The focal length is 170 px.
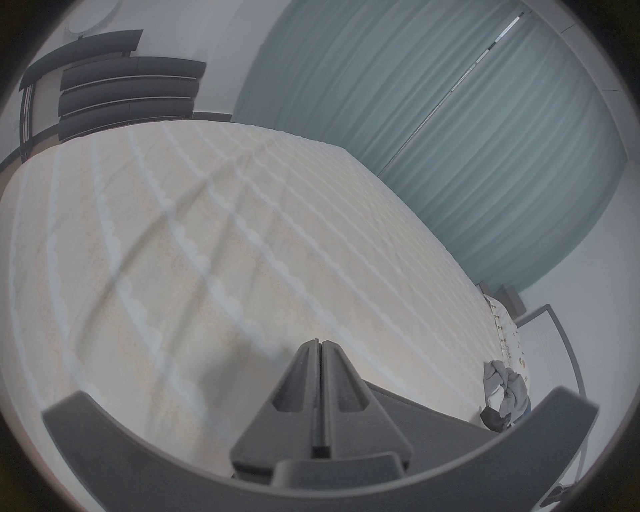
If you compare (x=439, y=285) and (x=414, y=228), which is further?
(x=414, y=228)

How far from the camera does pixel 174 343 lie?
0.352ft

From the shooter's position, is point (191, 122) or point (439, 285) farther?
point (439, 285)

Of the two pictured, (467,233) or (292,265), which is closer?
(292,265)

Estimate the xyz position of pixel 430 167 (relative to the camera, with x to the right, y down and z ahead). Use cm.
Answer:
(79.6, -63.7, 102.9)

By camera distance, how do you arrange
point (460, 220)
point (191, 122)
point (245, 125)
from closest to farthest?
point (191, 122)
point (245, 125)
point (460, 220)

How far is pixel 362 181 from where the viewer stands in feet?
2.293

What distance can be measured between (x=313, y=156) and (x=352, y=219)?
32.2 centimetres

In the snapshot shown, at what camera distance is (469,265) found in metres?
1.224

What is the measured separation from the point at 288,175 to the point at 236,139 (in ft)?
0.584

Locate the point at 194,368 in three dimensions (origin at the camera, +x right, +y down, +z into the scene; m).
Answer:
(-0.101, 0.090, 0.105)

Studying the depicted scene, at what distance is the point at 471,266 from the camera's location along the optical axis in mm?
1216

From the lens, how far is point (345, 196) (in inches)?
18.63

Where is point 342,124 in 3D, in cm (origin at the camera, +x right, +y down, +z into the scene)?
(18.0, -103.6, 115.4)

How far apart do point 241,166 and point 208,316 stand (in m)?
0.289

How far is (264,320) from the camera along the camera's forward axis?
16.4 cm

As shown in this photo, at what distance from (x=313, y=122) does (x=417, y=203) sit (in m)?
1.091

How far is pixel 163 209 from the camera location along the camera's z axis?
0.530 ft

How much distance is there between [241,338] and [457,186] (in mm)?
1490

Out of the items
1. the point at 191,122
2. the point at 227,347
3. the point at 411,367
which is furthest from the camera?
the point at 191,122

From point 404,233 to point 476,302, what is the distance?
0.656 meters

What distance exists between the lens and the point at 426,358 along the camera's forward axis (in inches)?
9.98

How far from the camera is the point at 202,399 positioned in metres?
0.094
